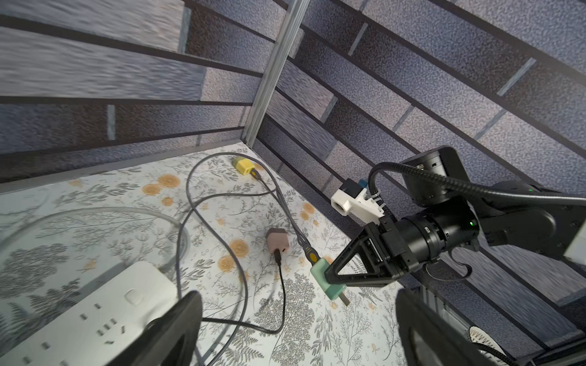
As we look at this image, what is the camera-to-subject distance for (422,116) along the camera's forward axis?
49.9 centimetres

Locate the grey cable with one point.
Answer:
[283,204]

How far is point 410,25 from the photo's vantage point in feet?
1.53

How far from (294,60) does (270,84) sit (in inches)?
3.86

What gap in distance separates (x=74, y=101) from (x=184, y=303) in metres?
0.43

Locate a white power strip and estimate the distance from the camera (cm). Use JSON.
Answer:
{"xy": [95, 313], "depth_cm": 23.6}

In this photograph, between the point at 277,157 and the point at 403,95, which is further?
the point at 277,157

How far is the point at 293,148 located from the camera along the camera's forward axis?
2.282 ft

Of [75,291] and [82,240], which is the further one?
[82,240]

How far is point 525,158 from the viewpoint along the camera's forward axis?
1.424 ft

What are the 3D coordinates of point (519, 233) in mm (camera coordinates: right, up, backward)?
(237, -51, -217)

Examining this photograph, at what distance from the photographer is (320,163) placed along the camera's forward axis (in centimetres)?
66.1

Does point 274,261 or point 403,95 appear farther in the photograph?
point 403,95

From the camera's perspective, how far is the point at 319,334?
364 millimetres

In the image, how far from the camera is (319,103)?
24.08 inches

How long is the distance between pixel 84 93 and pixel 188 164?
0.683 feet

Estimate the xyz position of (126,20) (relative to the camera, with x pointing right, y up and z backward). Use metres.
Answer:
(-0.264, 0.236, -0.321)

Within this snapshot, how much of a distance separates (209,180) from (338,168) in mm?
371

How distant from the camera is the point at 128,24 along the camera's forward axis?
0.33 metres
